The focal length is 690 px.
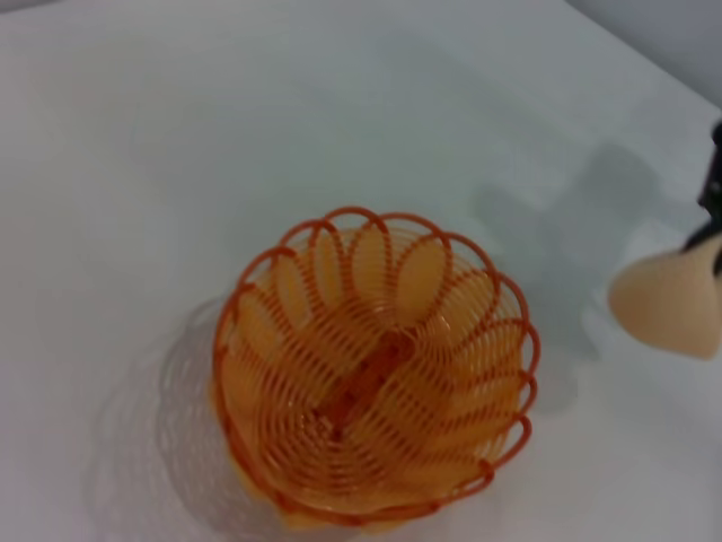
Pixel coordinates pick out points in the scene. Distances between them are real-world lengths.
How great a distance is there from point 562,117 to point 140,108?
0.37m

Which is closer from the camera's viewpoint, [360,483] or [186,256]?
[360,483]

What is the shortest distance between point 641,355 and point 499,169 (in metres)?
0.17

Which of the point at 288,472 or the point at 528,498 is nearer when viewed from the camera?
the point at 288,472

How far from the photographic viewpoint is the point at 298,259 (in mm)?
309

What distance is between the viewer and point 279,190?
0.40 meters

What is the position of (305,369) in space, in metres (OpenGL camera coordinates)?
(-0.021, -0.043, -0.305)

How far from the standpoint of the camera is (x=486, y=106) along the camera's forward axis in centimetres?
56.9

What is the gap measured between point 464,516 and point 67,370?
18.1cm

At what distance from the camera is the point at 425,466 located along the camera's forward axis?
0.29 m

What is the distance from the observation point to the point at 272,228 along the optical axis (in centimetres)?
38.1

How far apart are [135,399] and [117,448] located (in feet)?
0.07

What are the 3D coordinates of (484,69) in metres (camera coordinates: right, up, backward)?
(0.116, 0.181, -0.612)

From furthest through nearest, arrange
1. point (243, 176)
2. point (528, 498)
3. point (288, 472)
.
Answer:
point (243, 176), point (528, 498), point (288, 472)

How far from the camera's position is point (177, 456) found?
0.28 metres

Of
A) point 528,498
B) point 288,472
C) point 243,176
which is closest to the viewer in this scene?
point 288,472

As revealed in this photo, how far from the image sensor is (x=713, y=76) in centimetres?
80.8

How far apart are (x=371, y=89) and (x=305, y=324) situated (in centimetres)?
26.0

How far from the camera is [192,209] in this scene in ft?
1.20

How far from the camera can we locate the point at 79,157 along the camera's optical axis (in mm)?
360

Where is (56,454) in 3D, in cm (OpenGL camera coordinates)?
(-11.1, -6.7, -25.9)

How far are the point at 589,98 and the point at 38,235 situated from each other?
0.52 m

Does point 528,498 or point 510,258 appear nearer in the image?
point 528,498
